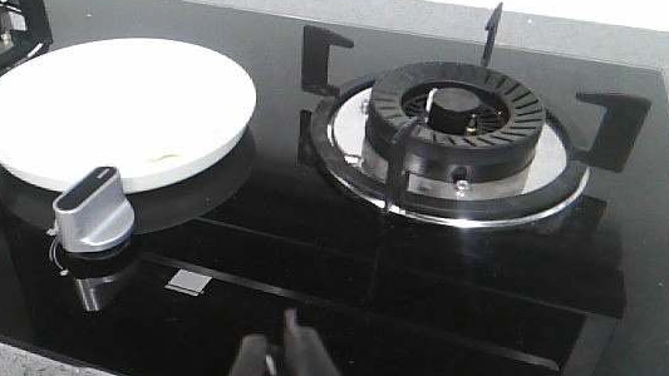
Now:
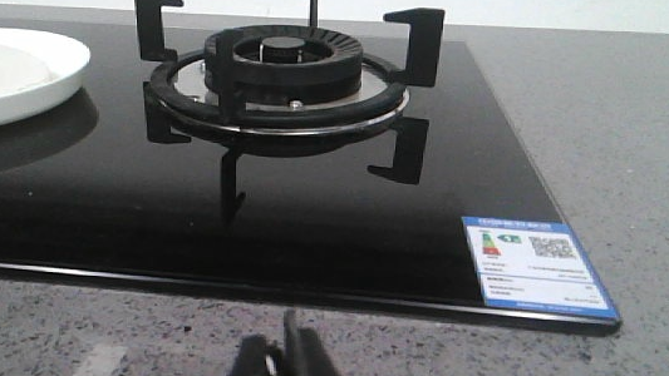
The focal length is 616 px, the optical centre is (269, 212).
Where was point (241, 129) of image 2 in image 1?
[401, 212]
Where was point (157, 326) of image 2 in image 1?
out of view
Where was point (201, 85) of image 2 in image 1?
[361, 134]
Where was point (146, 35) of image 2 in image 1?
[310, 68]
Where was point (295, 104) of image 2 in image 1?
[461, 185]
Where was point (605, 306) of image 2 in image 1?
out of view
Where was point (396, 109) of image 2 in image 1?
[571, 196]
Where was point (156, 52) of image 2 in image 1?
[318, 86]
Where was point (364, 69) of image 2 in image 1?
[541, 125]
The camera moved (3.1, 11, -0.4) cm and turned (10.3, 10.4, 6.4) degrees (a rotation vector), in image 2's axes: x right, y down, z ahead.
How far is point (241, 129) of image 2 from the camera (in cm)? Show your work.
Same point in image 1: (401, 212)
Lens distortion: small
With the camera's turn undone = (401, 212) rotated by (-10.3, -10.4, -6.4) degrees = (294, 314)
Disparity in y = 314 − 129 = 185 px
Pixels from centre = 314 − 212 = 102 px
Depth = (focal length × move down − pixels from centre × move ahead) / disparity = (616 × 11 − 102 × (-0.4)) / 185 = (6776 − (-40.8)) / 185 = 6816.8 / 185 = 36.8 cm
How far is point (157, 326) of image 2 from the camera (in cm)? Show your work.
Same point in image 1: out of view, so can't triangulate
Depth by eye ≈ 22.2 cm
